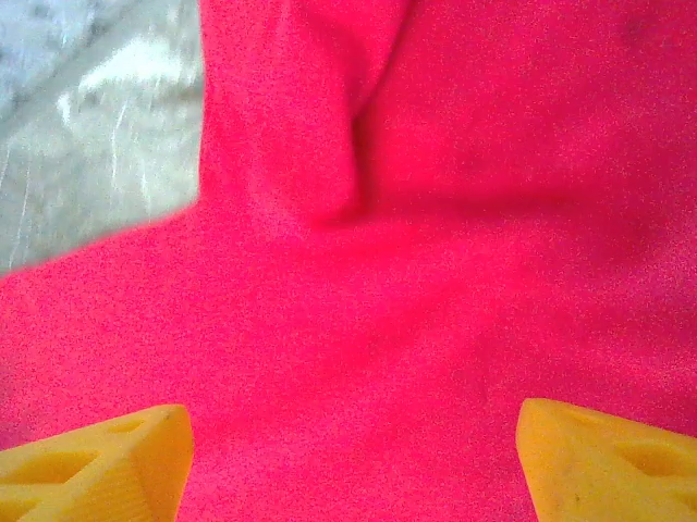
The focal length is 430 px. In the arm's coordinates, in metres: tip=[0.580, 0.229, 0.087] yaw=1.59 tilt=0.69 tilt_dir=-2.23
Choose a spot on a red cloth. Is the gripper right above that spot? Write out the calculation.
Red cloth: pixel (439, 233)
Going straight down, the gripper lands at: (448, 360)
Offset right in the image ≈ -0.001 m
Offset up in the image ≈ 0.042 m
Image right, in the arm's axes = (cos(yaw), sin(yaw)) = (cos(1.59), sin(1.59)) = (-0.019, 1.000)
Image up, in the arm's axes = (-sin(yaw), cos(yaw)) = (-1.000, -0.019)
Move = offset right × image right + offset up × image up = -0.001 × (-0.019, 1.000) + 0.042 × (-1.000, -0.019) = (-0.042, -0.002) m
New position = tip + move = (0.580, 0.229) + (-0.042, -0.002) = (0.538, 0.227) m
Distance to move = √((-0.042)² + (-0.002)²) = 0.042 m
Lined up (within 0.02 m)? 0.042 ≥ 0.02, so no
